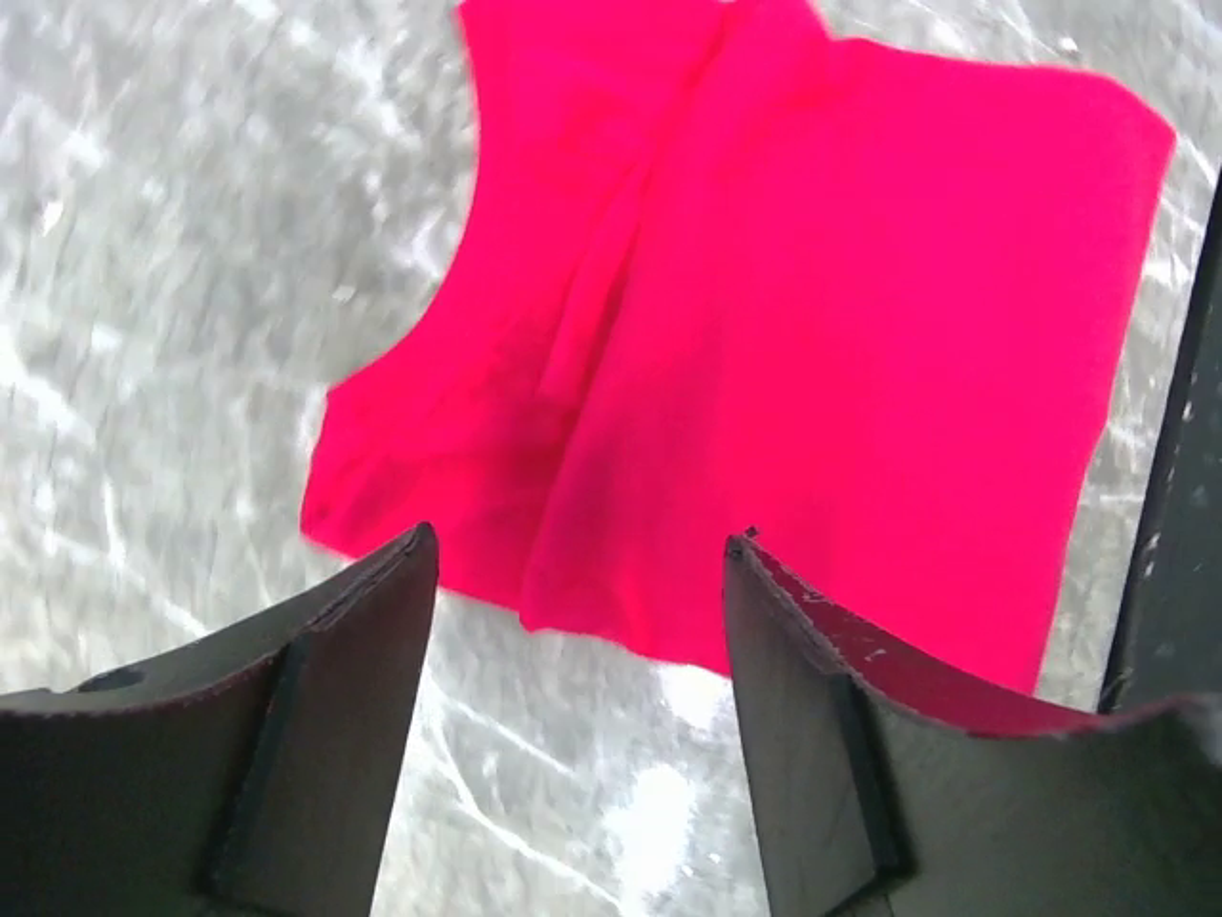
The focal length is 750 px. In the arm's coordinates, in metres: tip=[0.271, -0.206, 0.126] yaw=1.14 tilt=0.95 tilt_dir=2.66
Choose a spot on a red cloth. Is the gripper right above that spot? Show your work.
Red cloth: at (791, 281)
Going straight down, the gripper lands at: (569, 536)
Gap right in the picture ≈ 0.078 m
Gap up in the picture ≈ 0.092 m
Picture right, in the arm's axes = (cos(yaw), sin(yaw)) = (cos(1.14), sin(1.14)) = (0.418, 0.909)
Picture up, in the arm's axes = (-sin(yaw), cos(yaw)) = (-0.909, 0.418)
Move = gap right × picture right + gap up × picture up = 0.078 × (0.418, 0.909) + 0.092 × (-0.909, 0.418) = (-0.051, 0.109) m
Target = tip + move = (0.271, -0.206) + (-0.051, 0.109) = (0.220, -0.097) m
Length of the move = √((-0.051)² + 0.109²) = 0.120 m
Lined up (within 0.02 m)? 0.120 ≥ 0.02, so no
